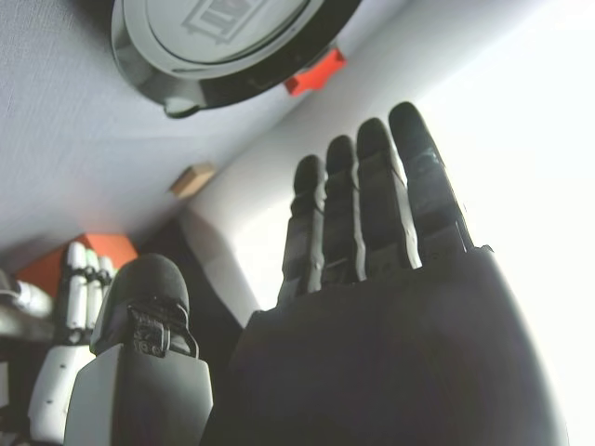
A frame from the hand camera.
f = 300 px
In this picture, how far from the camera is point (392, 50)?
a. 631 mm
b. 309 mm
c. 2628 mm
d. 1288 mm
b
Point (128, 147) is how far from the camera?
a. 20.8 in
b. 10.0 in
b
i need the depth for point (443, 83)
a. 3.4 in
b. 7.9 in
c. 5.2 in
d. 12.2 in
d
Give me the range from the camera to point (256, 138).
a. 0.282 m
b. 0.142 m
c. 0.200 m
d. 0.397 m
d
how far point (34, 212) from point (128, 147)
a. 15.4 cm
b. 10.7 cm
b
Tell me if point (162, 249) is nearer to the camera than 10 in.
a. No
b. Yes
a
